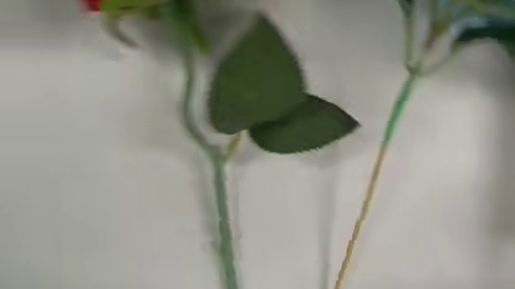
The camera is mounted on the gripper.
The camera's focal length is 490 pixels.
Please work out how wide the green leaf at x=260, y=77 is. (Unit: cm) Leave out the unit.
4.2

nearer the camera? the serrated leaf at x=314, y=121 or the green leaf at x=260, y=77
green leaf

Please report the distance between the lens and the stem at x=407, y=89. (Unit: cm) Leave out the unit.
27.3

